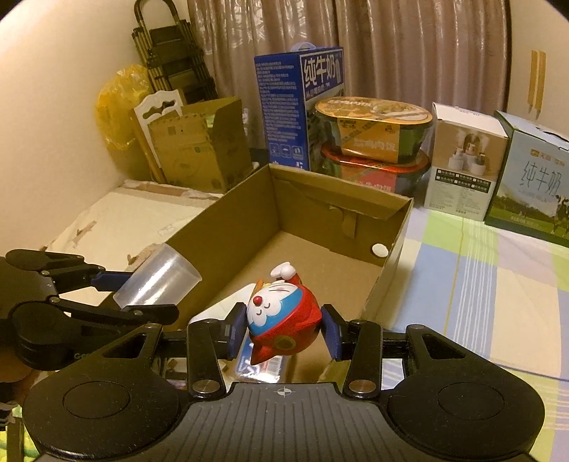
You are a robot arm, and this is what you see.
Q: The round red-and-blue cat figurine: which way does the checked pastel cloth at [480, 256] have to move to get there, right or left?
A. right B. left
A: B
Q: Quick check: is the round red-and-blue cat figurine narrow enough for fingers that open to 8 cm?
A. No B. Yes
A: B
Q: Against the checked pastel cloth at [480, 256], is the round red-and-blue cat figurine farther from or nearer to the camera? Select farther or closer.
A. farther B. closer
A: B
